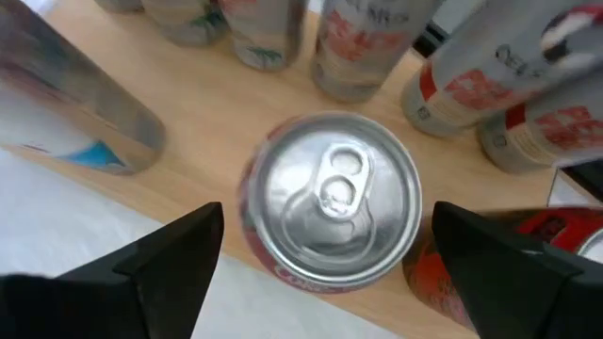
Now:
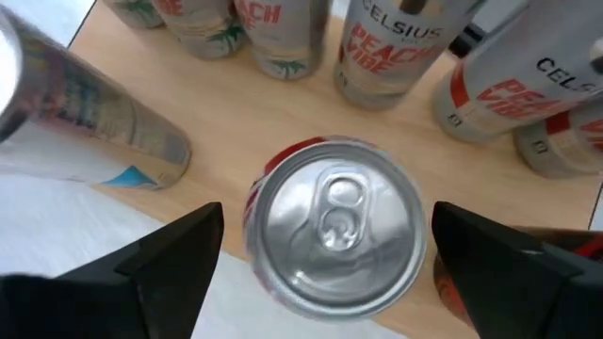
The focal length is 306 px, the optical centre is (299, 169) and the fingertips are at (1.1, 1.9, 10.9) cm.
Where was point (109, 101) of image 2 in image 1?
[80, 68]
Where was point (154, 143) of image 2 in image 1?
[125, 119]
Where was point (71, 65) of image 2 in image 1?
[43, 26]
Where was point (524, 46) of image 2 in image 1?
[484, 37]
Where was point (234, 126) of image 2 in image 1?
[210, 114]
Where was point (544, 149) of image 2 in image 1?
[503, 142]
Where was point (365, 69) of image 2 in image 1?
[340, 56]
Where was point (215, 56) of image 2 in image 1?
[193, 43]
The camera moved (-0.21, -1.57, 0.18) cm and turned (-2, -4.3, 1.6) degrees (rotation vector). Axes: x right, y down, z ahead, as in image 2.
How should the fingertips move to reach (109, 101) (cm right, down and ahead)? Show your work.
In image 1: (80, 68)
Lens distortion: small
Corrected for the turn = (80, 68) rotated by (2, 4.3, -1.6) degrees = (108, 67)
Disparity in y = 67 - 101 = -34 px
Pixels from centre = 67 - 169 = -102 px
Depth = (focal length * move down - pixels from centre * move ahead) / disparity = (306 * (-1.57) - (-102) * 0.18) / (-34) = (-480.42 - (-18.36)) / (-34) = -462.06 / (-34) = 13.6 cm
Right of the camera = (x - centre x) * depth / focal length = (109 - 299) * 13.6 / 306 = -8.4 cm
Down from the camera = (y - centre y) * depth / focal length = (101 - 169) * 13.6 / 306 = -3.0 cm
Offset = (right, down, depth) - fingertips = (-8.4, -3.0, 13.6) - (1.1, 1.9, 10.9) = (-9.5, -4.9, 2.7) cm
Between the fingers? no
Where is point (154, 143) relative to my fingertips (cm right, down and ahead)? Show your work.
In image 1: (125, 119)
Lens distortion: small
Corrected for the turn = (125, 119) rotated by (2, 4.3, -1.6) degrees = (152, 115)
Disparity in y = 115 - 143 = -28 px
Pixels from centre = 115 - 169 = -54 px
Depth = (focal length * move down - pixels from centre * move ahead) / disparity = (306 * (-1.57) - (-54) * 0.18) / (-28) = (-480.42 - (-9.72)) / (-28) = -470.7 / (-28) = 16.8 cm
Right of the camera = (x - centre x) * depth / focal length = (154 - 299) * 16.8 / 306 = -8.0 cm
Down from the camera = (y - centre y) * depth / focal length = (143 - 169) * 16.8 / 306 = -1.4 cm
Offset = (right, down, depth) - fingertips = (-8.0, -1.4, 16.8) - (1.1, 1.9, 10.9) = (-9.1, -3.3, 5.9) cm
Between the fingers? no
